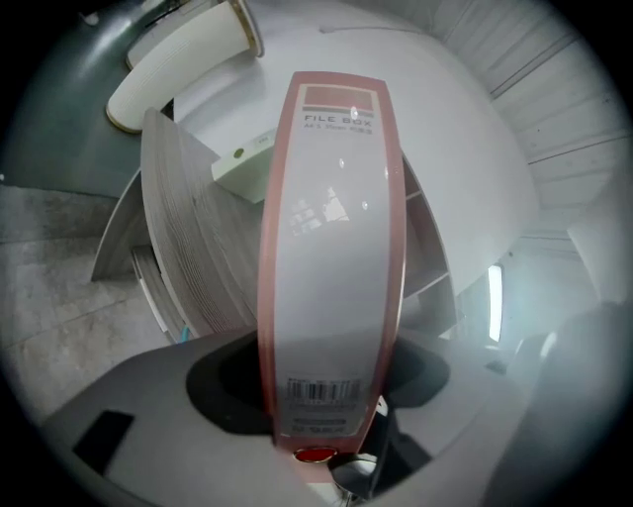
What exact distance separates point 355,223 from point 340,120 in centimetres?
7.0

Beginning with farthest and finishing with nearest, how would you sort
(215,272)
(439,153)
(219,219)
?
(439,153) → (219,219) → (215,272)

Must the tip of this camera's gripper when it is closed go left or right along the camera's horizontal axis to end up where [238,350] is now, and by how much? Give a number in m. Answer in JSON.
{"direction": "left", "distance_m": 0.053}

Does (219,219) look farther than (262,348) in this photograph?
Yes

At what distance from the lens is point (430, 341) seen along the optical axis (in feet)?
0.208

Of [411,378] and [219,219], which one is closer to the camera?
[411,378]

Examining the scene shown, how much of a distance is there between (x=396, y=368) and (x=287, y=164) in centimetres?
14.1

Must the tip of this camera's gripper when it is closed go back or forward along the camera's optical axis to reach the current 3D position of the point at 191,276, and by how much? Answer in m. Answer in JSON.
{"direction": "forward", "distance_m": 0.053}

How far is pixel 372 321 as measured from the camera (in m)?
0.073

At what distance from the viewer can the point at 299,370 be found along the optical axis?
0.233 feet

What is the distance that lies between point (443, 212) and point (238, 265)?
81.0 centimetres

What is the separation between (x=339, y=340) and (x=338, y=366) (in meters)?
0.017

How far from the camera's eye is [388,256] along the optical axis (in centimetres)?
7.4

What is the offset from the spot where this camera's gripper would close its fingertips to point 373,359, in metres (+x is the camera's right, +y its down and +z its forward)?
(0.023, 0.008, -0.038)

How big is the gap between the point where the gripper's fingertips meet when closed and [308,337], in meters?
0.041

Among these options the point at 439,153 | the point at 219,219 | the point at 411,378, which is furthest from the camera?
the point at 439,153

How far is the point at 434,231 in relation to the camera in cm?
43.8

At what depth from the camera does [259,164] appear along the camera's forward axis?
33.7 cm

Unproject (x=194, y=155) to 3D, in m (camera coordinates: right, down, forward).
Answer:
(-0.278, -0.216, 0.242)

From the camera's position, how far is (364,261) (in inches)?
2.92

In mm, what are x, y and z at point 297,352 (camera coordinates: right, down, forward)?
(-12, 54, 72)

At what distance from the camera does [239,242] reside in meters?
0.329

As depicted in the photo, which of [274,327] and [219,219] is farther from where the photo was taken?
[219,219]

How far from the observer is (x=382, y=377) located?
0.072 metres

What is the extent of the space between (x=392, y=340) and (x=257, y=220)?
51.1 centimetres

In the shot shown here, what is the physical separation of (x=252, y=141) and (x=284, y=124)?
318 millimetres

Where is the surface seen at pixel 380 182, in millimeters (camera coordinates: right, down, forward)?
(34, -39, 75)
